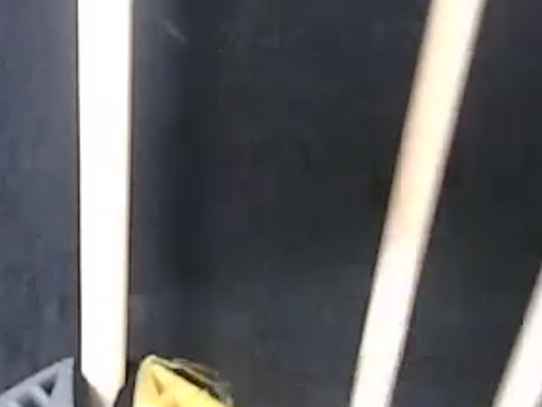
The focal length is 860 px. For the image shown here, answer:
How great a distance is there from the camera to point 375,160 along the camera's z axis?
0.430 feet

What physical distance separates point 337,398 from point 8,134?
71mm

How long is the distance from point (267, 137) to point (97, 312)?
35 millimetres

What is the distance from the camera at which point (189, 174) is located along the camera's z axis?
0.128 metres

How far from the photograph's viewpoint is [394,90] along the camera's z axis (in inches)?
4.99

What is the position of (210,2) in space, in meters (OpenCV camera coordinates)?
(-0.008, -0.027, 0.117)

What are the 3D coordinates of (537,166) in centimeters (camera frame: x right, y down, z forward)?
(3.8, -0.5, 13.4)

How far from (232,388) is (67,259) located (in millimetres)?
37

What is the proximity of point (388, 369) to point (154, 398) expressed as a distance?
0.046 metres

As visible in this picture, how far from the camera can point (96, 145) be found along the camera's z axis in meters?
0.118

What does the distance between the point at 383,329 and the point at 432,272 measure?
0.012 meters

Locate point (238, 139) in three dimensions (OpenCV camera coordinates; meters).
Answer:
(-0.005, -0.009, 0.126)

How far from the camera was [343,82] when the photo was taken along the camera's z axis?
0.409 feet

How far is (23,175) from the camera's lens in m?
0.123

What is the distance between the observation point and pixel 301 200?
13.2cm

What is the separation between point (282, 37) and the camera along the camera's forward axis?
0.395ft

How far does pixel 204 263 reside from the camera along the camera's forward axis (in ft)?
0.442
